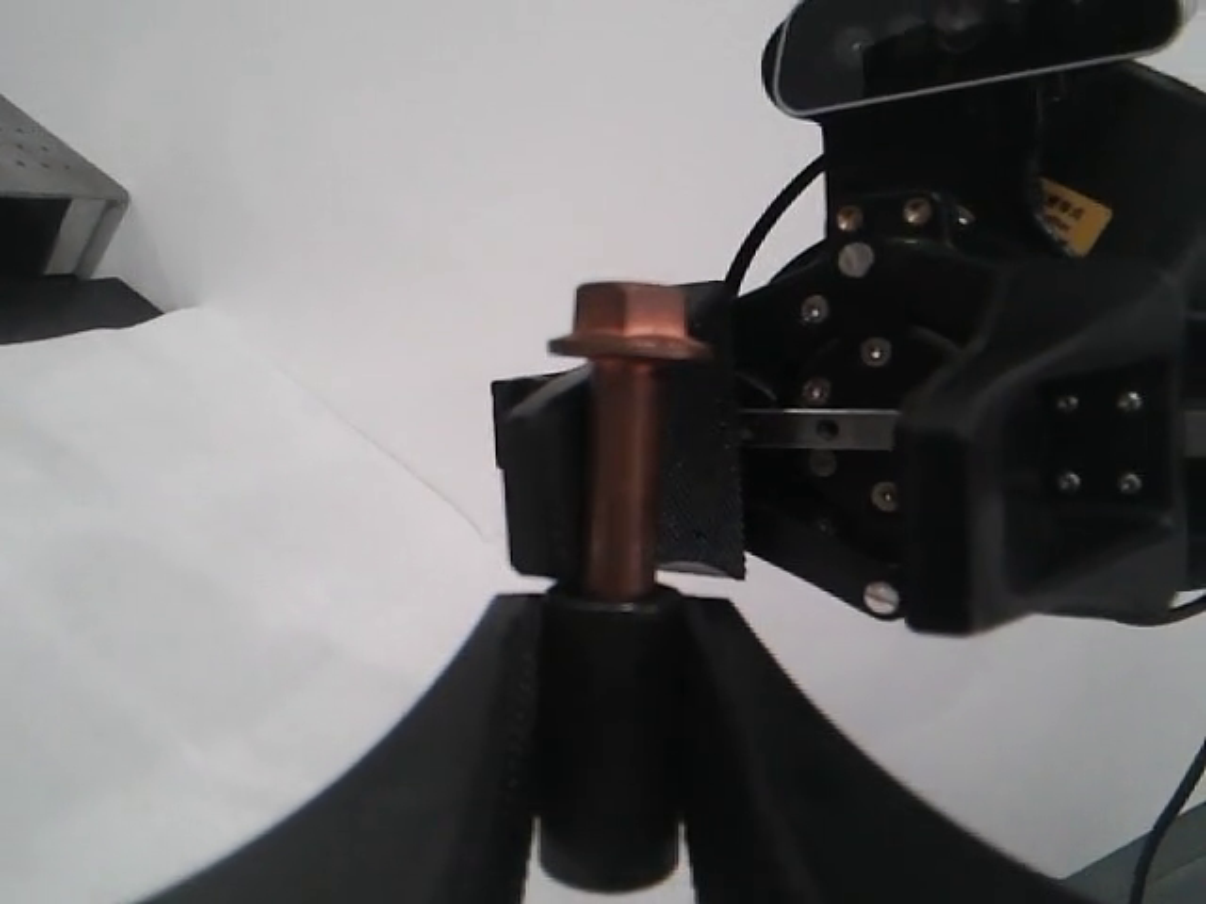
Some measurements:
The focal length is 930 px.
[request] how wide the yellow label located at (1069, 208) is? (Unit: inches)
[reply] about 0.4in
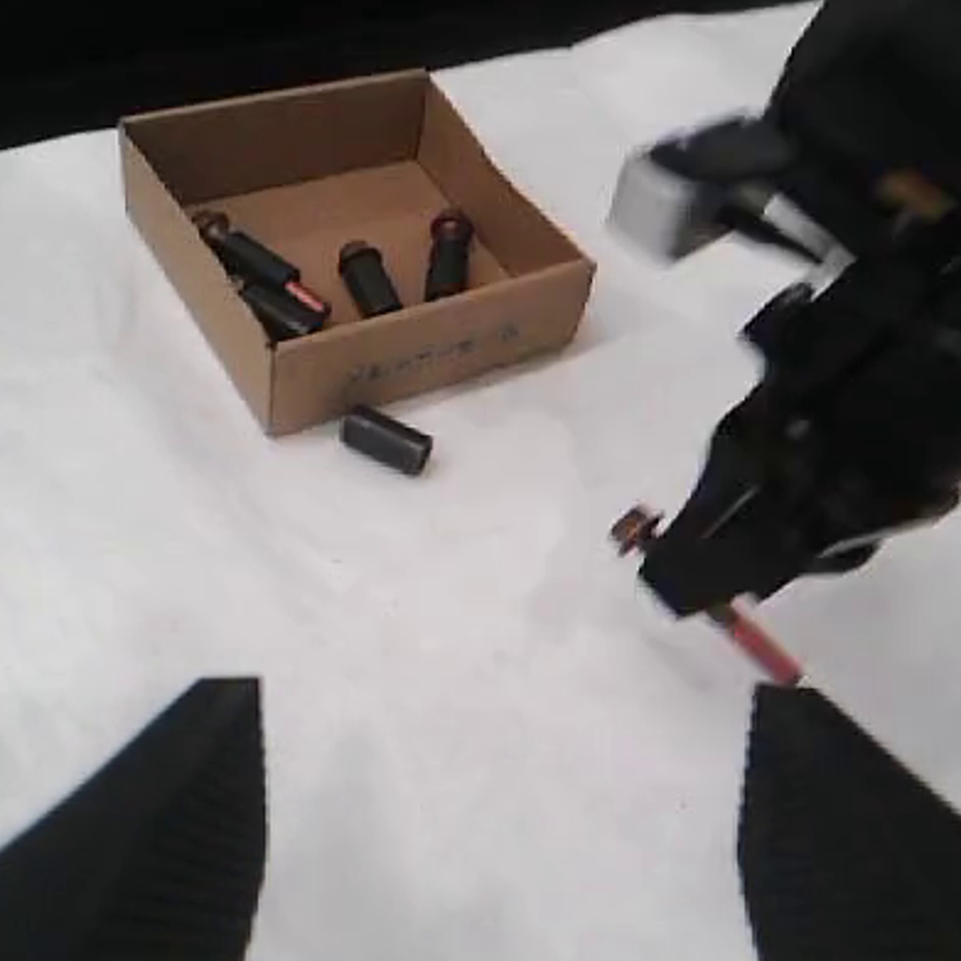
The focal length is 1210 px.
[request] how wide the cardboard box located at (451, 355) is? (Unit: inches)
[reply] about 6.1in
